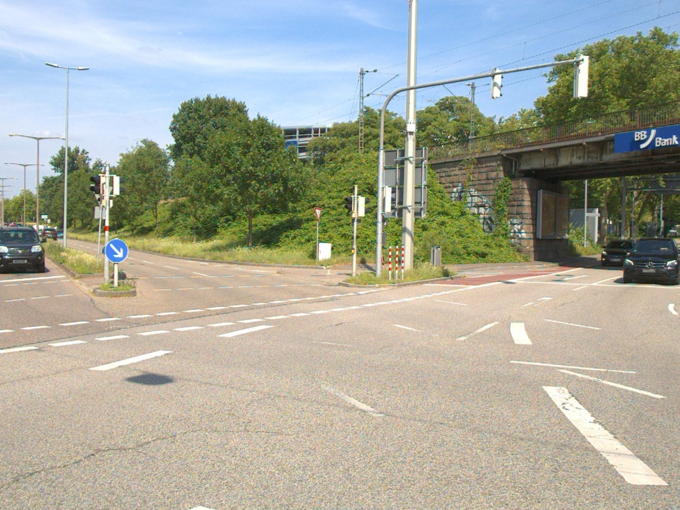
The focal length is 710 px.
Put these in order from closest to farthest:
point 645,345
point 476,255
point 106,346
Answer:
point 106,346
point 645,345
point 476,255

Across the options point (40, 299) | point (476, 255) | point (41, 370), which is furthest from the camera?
point (476, 255)

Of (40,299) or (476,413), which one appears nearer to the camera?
(476,413)

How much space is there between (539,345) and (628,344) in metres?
1.42

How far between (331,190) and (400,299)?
3389 cm

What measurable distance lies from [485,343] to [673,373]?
2.77 metres

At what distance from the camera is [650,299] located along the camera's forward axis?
18.5 metres

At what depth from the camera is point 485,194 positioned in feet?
146

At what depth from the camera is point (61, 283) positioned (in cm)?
2113

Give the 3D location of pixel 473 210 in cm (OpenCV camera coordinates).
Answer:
(852, -268, 4547)

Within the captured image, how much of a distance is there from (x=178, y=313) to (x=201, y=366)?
18.8 ft

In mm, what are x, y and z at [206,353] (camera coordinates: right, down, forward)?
(-1772, 1251, 9389)

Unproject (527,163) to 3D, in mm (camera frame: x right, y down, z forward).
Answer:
(11158, -5189, 42603)

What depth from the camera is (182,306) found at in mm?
15466

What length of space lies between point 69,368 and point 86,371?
39 cm

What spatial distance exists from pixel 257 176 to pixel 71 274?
19.8 metres

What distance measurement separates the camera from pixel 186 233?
68.1 metres

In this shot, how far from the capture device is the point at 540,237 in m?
44.4

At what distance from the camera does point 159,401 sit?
22.1 feet

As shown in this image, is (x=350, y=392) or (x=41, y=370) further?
(x=41, y=370)

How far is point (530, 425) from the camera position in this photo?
5961 mm

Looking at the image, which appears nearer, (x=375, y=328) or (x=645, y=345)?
(x=645, y=345)

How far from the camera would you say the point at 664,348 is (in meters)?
10.4
